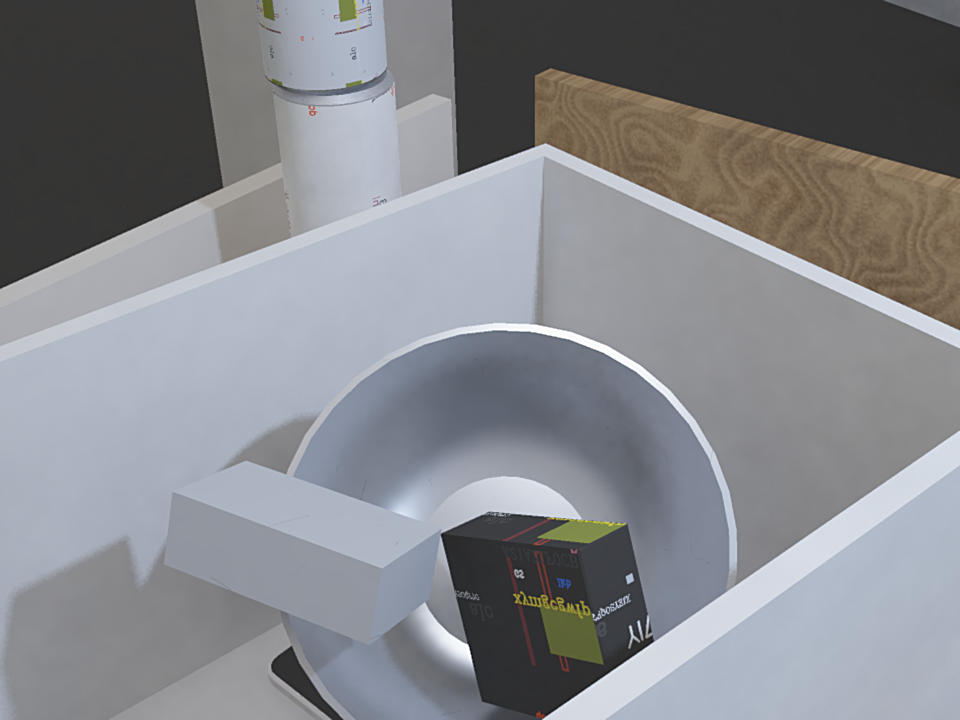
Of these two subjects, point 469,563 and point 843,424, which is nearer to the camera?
point 469,563

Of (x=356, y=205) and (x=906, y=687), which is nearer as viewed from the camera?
(x=906, y=687)

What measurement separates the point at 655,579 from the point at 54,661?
0.28m

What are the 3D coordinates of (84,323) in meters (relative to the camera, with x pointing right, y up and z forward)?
(-0.167, 0.015, 0.527)

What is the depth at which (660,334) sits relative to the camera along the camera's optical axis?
63.6 centimetres

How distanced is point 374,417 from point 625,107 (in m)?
0.49

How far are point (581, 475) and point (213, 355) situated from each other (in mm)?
177

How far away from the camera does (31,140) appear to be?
3106 millimetres

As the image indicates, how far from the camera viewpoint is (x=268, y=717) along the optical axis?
62.4 cm

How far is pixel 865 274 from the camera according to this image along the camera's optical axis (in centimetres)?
88.5

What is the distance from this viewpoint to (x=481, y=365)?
556 millimetres

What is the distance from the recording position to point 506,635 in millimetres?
495

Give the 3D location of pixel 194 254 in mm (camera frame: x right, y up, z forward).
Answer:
(-196, 73, 858)

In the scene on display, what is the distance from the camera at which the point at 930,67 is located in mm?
3378

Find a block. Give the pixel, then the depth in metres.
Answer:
(303,549), 0.451 metres

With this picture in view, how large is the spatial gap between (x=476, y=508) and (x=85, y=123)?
9.477ft

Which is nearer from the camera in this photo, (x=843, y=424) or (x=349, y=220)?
(x=843, y=424)

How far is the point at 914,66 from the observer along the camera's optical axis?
3.39 m
